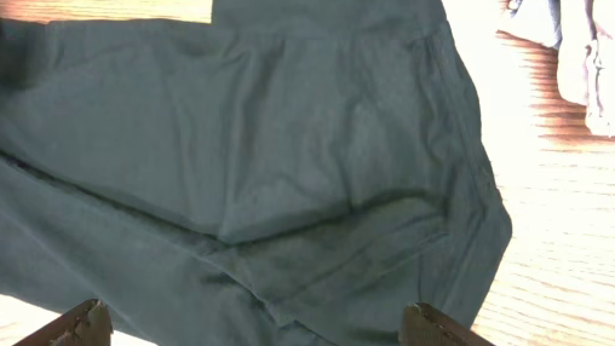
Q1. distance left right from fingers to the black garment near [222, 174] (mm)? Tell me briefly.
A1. Maybe 31 mm to the left.

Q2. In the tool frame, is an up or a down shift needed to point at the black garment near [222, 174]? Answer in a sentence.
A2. In gripper coordinates, the vertical direction toward the black garment near [222, 174] is down.

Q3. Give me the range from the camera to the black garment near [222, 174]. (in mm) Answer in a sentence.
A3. The black garment near [222, 174] sits about 355 mm away.

